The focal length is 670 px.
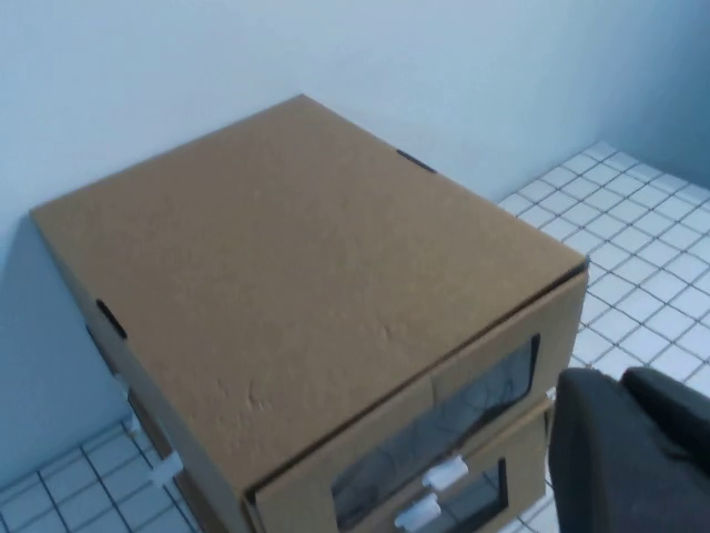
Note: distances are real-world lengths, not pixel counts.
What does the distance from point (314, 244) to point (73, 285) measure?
0.20 meters

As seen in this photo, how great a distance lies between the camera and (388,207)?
20.26 inches

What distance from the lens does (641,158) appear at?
3.705 feet

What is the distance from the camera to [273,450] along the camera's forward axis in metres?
0.37

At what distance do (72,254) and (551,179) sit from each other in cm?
72.0

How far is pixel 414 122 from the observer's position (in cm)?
77.1

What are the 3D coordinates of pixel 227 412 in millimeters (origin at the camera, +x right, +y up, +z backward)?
(-75, -81, -394)

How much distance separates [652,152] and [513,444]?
791mm

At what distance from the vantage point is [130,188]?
0.57m

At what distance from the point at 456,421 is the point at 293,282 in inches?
5.80

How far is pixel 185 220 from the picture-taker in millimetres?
528

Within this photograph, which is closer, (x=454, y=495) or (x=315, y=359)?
(x=315, y=359)

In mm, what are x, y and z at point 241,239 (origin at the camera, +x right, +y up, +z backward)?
(-87, 25, -504)

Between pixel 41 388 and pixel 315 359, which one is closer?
pixel 315 359

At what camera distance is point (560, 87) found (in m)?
0.90

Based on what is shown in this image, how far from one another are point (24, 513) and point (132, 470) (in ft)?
0.36

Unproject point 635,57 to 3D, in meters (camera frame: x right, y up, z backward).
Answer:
(0.393, 0.306, -0.964)

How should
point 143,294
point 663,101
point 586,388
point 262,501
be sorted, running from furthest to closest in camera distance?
point 663,101 → point 143,294 → point 262,501 → point 586,388

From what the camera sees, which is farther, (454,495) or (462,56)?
(462,56)

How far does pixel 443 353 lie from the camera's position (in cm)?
41.3

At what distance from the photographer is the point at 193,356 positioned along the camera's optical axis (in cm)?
42.7

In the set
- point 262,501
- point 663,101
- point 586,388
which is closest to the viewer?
point 586,388

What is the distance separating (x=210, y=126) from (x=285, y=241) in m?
0.17
